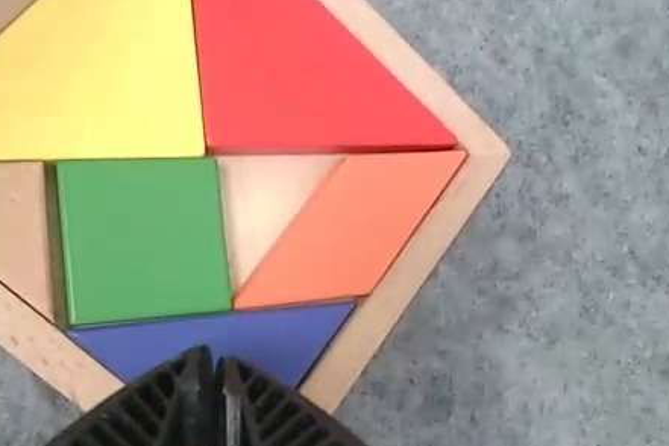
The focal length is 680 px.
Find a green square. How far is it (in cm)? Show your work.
Location: (141, 228)
Opposite edges: (62, 244), (223, 230)
Apparent size = sqrt((223 - 62)**2 + (244 - 230)**2) = 162 px
True size ~ 3.6 cm
Distance from the camera = focal length * true size / apparent size = 680 * 3.6 / 162 = 15.1 cm
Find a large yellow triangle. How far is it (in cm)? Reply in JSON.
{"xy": [91, 73], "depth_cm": 15.3}
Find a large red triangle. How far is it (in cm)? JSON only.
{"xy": [290, 84], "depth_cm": 16.8}
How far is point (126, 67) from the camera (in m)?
0.156
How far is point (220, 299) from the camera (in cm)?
15.6
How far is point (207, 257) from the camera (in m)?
0.156
